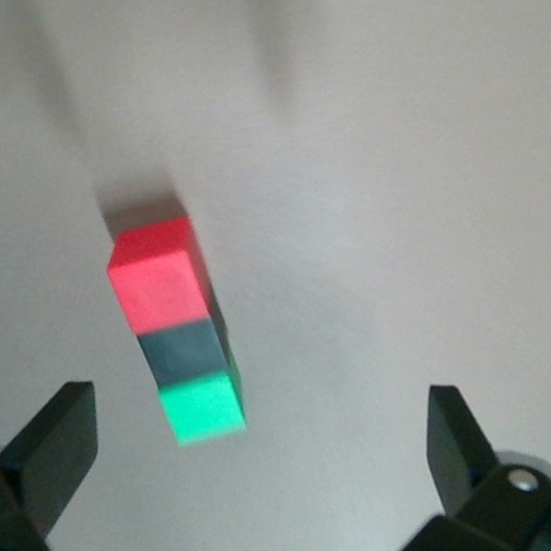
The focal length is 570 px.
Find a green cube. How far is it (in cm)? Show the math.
Pixel: (201, 405)
Opposite edges: (169, 421), (239, 395)
Size in the image = sqrt((239 - 169)^2 + (421 - 395)^2) = 75 px
True size ≈ 3.3 cm
Depth = focal length * true size / size in the image = 570 * 3.3 / 75 = 25.1 cm
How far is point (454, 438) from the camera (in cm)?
12.4
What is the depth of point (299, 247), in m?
0.26
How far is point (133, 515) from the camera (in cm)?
30.7
